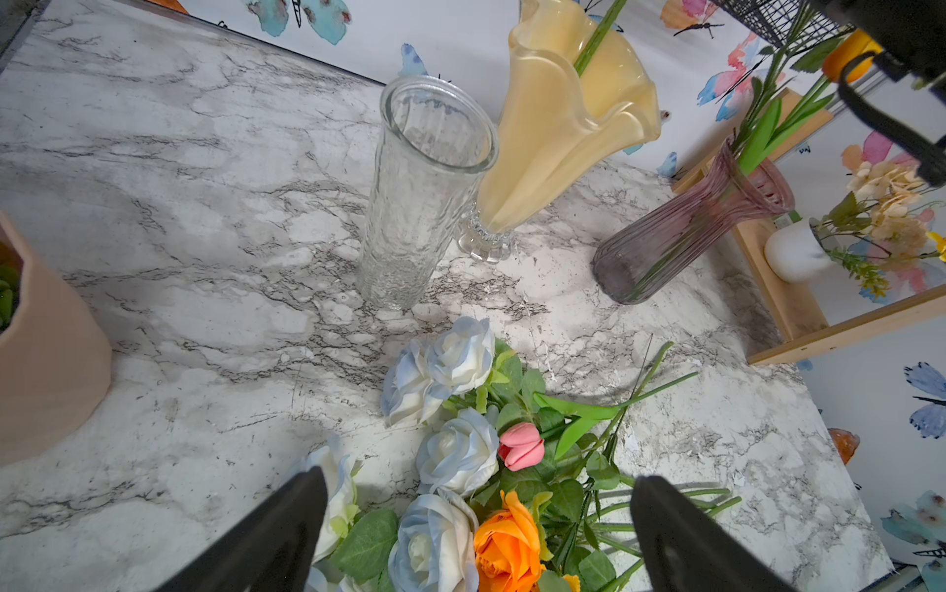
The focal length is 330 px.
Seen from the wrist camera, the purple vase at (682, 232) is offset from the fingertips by 0.23m right.
